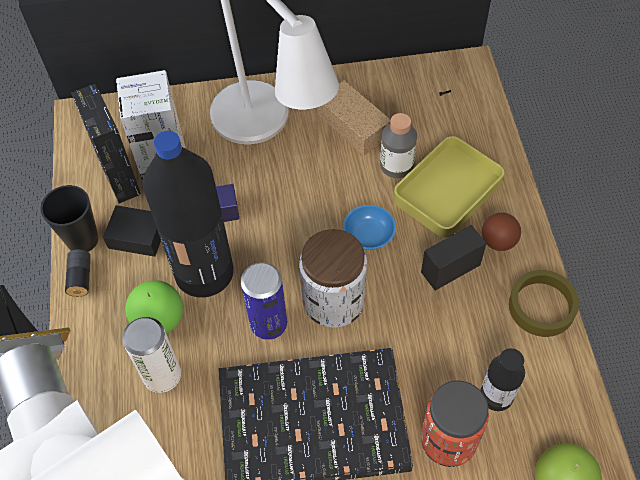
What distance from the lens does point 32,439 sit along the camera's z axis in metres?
0.900

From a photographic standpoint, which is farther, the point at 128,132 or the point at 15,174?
the point at 15,174

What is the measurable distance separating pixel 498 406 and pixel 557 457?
11.2cm

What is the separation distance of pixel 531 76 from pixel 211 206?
165.2cm

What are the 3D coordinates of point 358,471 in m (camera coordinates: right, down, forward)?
(0.048, 0.291, 1.071)

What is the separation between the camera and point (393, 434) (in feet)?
3.588

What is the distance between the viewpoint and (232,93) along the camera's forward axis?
1.411 m

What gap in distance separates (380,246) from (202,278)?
10.34 inches

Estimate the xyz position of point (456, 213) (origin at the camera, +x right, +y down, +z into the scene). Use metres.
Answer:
(0.207, -0.040, 1.296)

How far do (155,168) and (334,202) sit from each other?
370 mm

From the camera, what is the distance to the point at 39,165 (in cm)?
235.4

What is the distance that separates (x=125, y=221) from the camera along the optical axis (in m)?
1.266

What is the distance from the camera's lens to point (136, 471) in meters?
0.701

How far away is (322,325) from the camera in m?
1.200

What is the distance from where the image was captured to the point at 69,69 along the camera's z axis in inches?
57.49

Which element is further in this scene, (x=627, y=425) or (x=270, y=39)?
(x=627, y=425)

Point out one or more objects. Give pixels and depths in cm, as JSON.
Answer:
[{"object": "box", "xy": [354, 118], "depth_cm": 134.7}, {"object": "jar", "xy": [454, 423], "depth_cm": 100.1}]

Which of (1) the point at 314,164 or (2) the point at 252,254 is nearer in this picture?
(2) the point at 252,254
